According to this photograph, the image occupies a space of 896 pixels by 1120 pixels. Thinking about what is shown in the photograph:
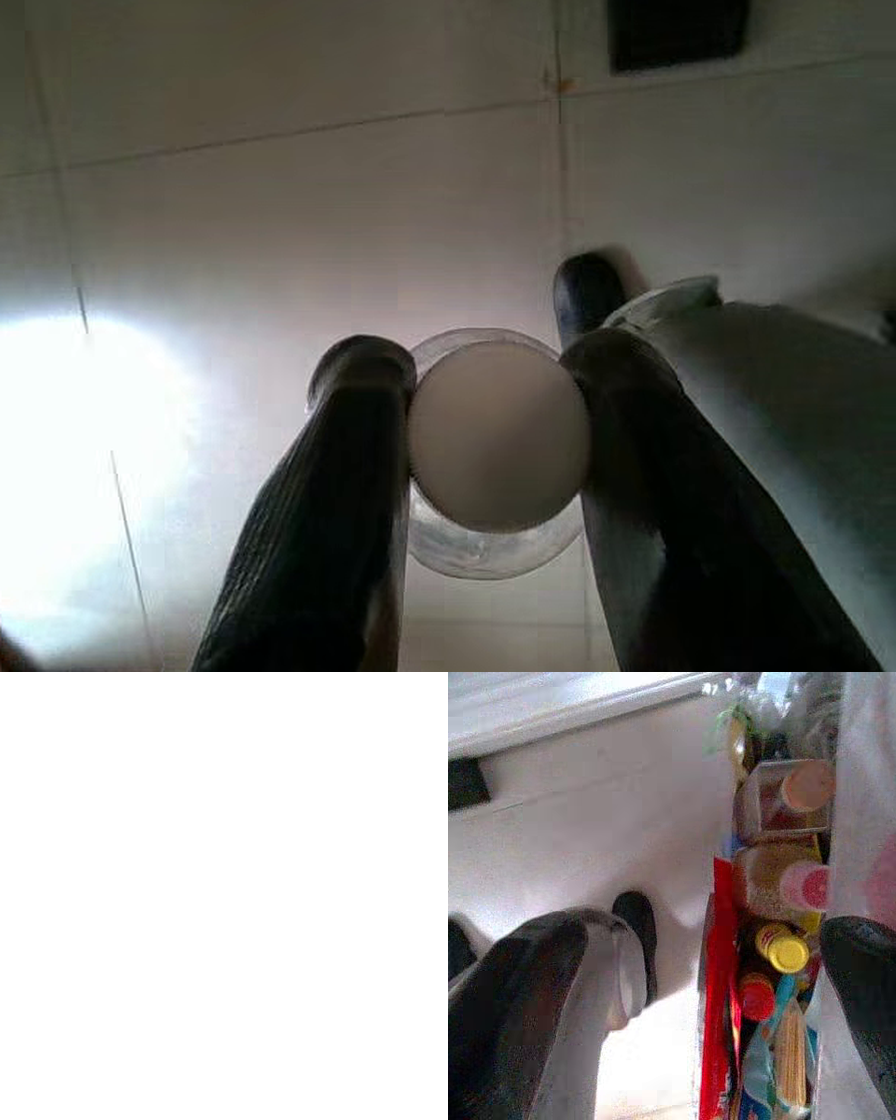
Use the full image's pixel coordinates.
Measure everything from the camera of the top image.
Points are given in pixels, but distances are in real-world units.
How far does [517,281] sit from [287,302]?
0.855ft

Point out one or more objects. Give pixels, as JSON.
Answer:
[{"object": "clear jar", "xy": [495, 449]}]

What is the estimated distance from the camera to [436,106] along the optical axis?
0.586 metres

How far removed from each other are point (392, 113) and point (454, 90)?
0.219 ft

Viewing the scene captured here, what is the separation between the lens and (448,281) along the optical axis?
2.079 ft

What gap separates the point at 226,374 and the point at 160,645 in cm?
45.6

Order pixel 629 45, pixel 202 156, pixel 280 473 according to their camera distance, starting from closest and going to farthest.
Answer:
pixel 280 473, pixel 629 45, pixel 202 156

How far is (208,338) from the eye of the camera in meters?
0.707

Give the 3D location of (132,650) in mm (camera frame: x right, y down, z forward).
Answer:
(-465, 466, 877)

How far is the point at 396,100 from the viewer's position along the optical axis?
0.596m

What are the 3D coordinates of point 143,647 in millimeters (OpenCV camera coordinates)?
(-446, 457, 869)

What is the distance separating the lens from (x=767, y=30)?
20.60 inches

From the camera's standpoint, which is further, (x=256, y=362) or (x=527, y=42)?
(x=256, y=362)

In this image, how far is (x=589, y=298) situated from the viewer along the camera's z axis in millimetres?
598

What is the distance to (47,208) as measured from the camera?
0.719 m

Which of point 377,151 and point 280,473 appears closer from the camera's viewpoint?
point 280,473

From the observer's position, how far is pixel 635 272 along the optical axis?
59.9 centimetres

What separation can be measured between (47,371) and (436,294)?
1.784 feet
